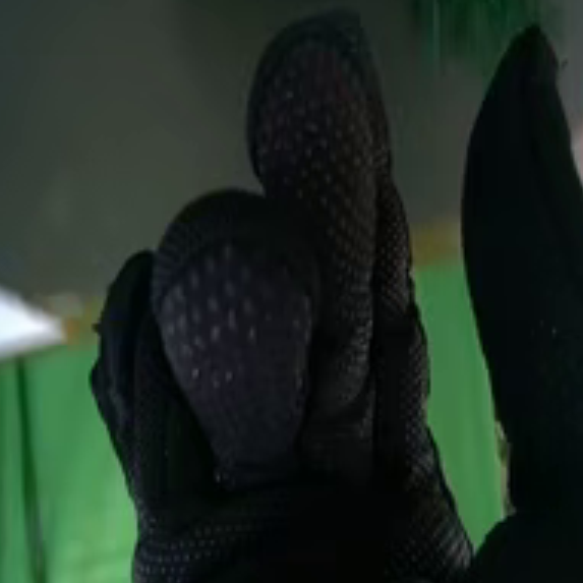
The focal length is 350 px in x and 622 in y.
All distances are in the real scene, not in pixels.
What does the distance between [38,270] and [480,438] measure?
4.492ft

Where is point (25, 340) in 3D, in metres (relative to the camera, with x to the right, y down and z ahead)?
(-0.272, 0.028, 0.349)

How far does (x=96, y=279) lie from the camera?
27.4cm

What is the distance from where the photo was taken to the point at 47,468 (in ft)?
3.931

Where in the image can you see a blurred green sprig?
[480, 1]

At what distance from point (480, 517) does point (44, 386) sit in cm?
158.7

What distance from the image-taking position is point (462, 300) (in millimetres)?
1303

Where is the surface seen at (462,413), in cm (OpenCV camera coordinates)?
(62.3, 25.1, 125.5)

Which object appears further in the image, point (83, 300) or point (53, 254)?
point (83, 300)

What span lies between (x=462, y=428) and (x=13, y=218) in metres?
1.345

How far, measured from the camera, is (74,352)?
4.082ft

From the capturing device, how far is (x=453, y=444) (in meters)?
1.235

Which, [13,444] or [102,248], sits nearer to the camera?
[102,248]

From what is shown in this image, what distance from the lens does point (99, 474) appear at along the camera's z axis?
1.198 meters

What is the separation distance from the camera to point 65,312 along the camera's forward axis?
1.026ft

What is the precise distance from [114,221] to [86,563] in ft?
4.110

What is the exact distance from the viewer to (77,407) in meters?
1.220
